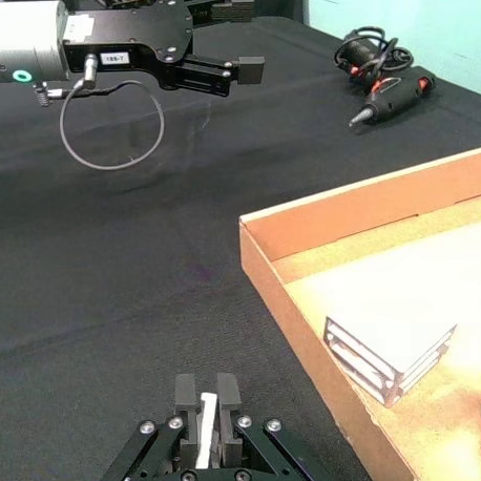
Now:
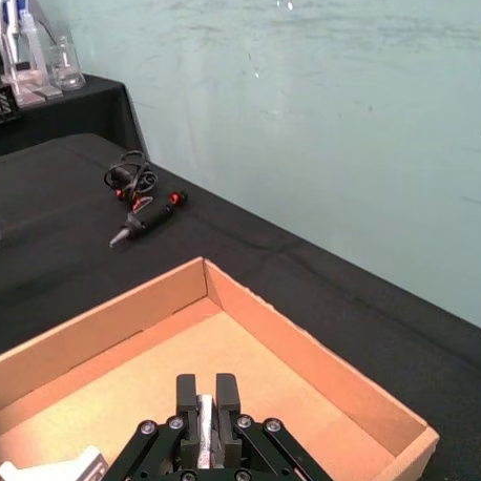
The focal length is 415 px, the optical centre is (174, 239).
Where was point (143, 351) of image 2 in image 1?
[425, 235]
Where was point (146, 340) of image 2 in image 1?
[426, 225]
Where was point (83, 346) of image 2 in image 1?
[361, 215]
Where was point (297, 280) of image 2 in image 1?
out of view
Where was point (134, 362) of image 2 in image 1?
[418, 245]
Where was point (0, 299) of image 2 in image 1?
[228, 162]
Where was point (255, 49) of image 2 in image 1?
out of view
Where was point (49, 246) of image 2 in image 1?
[269, 119]
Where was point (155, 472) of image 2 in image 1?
on the gripper
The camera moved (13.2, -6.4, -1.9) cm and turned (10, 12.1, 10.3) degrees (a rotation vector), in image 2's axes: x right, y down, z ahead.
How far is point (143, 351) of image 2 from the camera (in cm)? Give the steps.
In image 1: (425, 235)
Lens distortion: small
With the camera's turn undone = (425, 235) rotated by (-10, -12.1, -10.3) degrees = (321, 271)
Shift in x = 321 - 143 = 178 px
Pixels from centre = 321 - 174 = 147 px
Depth = (focal length * move right - pixels from centre * move ahead) / shift = (415 * 13.2 - 147 * (-1.9)) / 178 = (5478 - (-279.3)) / 178 = 5757.3 / 178 = 32.3 cm
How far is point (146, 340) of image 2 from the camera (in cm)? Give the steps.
In image 1: (426, 225)
Lens distortion: small
With the camera's turn undone = (426, 225) rotated by (-10, -12.1, -10.3) degrees = (319, 262)
Shift in x = 319 - 146 = 173 px
Pixels from centre = 319 - 174 = 145 px
Depth = (focal length * move right - pixels from centre * move ahead) / shift = (415 * 13.2 - 145 * (-1.9)) / 173 = (5478 - (-275.5)) / 173 = 5753.5 / 173 = 33.3 cm
